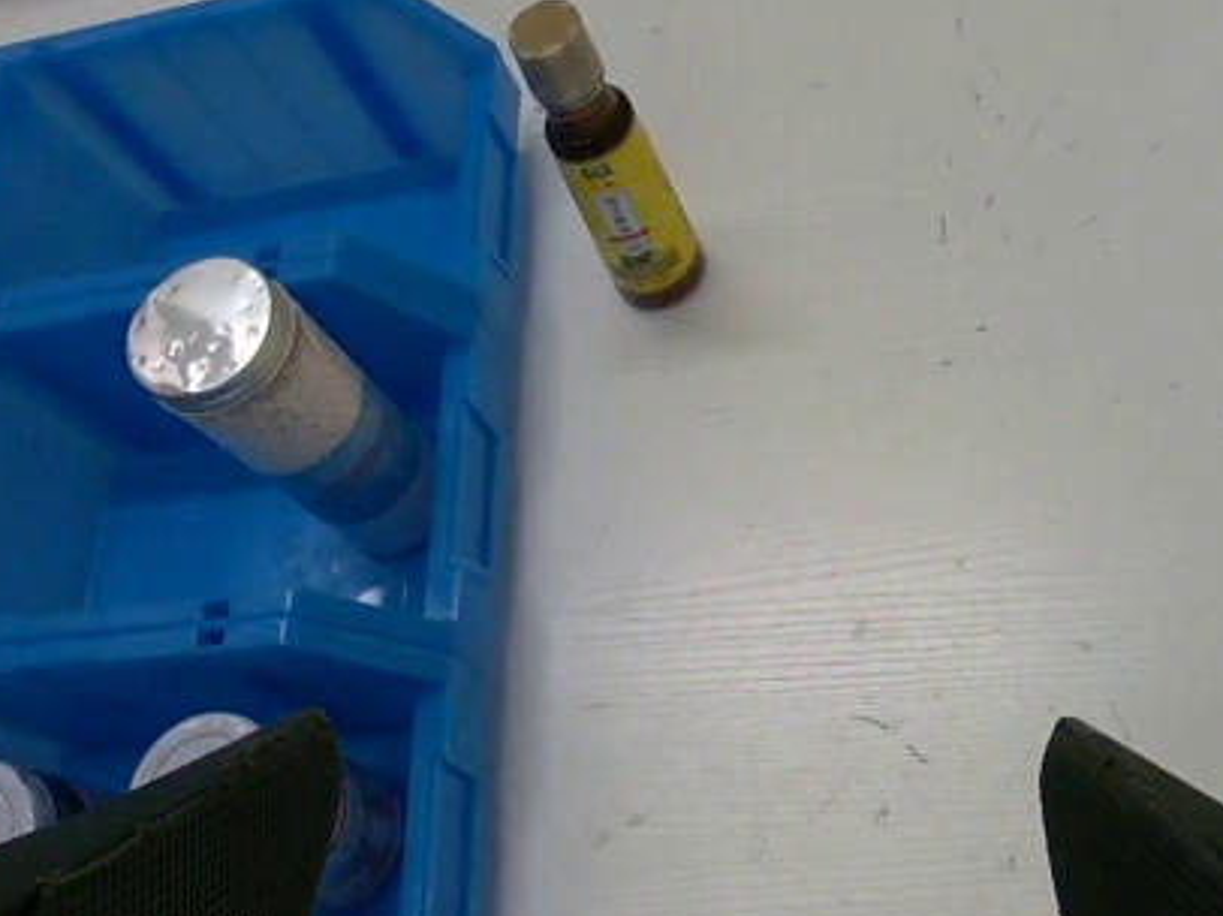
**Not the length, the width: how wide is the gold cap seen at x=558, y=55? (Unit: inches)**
~1.1 in

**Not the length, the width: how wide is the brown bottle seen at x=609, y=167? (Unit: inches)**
~1.4 in

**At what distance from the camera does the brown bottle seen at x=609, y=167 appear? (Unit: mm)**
~469 mm

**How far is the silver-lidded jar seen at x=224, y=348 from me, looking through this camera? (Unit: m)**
~0.404 m

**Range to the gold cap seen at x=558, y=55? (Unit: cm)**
~42.0 cm

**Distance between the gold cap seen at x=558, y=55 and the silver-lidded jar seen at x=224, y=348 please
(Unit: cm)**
~15.7 cm

